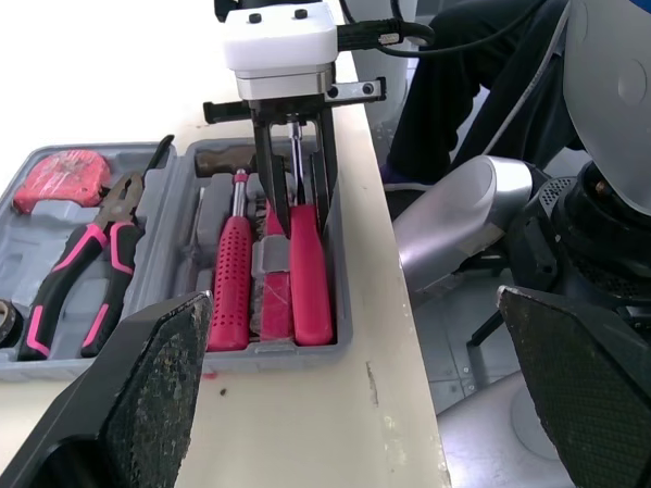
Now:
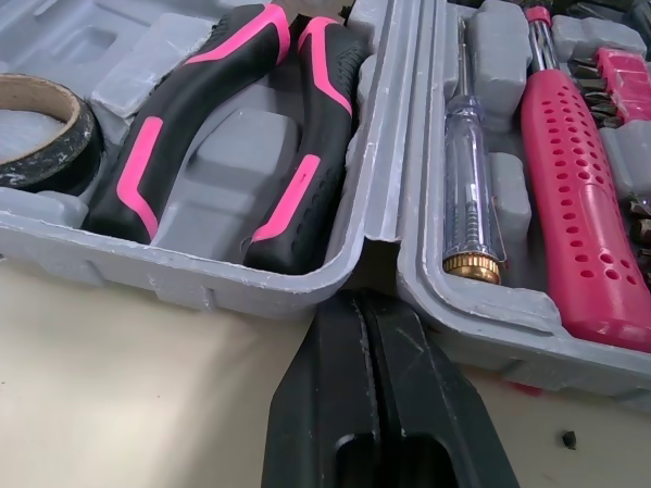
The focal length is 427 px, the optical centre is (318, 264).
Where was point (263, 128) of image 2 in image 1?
[95, 289]
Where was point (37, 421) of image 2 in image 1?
[15, 437]
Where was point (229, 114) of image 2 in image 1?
[79, 286]
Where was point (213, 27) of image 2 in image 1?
[66, 243]
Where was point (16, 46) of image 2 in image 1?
out of view
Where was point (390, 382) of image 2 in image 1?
on the gripper
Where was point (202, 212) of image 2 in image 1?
[70, 336]
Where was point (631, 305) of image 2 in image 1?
[225, 333]
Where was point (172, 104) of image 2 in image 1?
[46, 296]
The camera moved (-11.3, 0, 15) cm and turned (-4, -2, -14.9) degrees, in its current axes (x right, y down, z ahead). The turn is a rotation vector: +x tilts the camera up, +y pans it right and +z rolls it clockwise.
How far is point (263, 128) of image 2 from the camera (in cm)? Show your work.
Same point in image 1: (95, 289)
Lens distortion: small
Corrected for the turn = (95, 289) rotated by (4, 2, 14.9) degrees = (118, 204)
Disparity in x = 118 − 263 = -145 px
Pixels from centre = 118 − 318 = -200 px
Depth = (focal length × move right − pixels from centre × move ahead) ÷ disparity = (427 × (-11.3) − (-200) × 15) ÷ (-145) = (-4825.1 − (-3000)) ÷ (-145) = -1825.1 ÷ (-145) = 12.6 cm
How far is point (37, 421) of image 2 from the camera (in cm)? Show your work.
Same point in image 1: (15, 437)
Lens distortion: small
Corrected for the turn = (15, 437) rotated by (4, 2, 14.9) degrees = (13, 322)
Disparity in y = 322 − 421 = -99 px
Pixels from centre = 322 − 264 = 58 px
Depth = (focal length × move down − pixels from centre × move ahead) ÷ disparity = (427 × 0 − 58 × 15) ÷ (-99) = (0 − 870) ÷ (-99) = -870 ÷ (-99) = 8.8 cm
